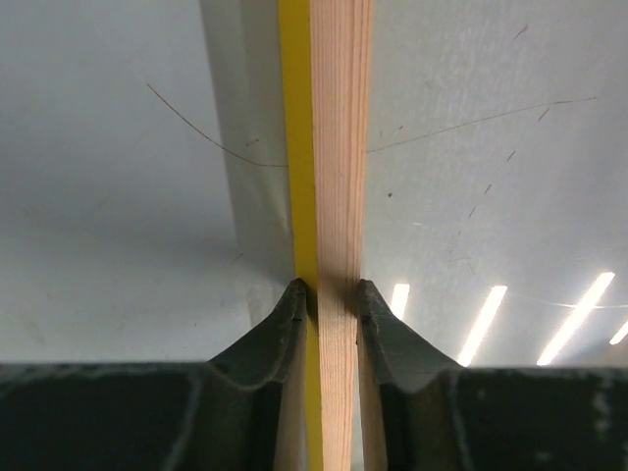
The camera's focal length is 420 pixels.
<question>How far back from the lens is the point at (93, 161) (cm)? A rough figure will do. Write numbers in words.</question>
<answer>eleven centimetres</answer>
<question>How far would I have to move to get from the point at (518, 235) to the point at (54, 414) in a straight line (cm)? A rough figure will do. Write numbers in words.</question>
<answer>twenty centimetres</answer>
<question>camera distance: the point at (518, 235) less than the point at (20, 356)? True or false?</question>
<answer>false</answer>
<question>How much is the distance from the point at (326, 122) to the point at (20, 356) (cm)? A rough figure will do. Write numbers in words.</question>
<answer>eleven centimetres</answer>
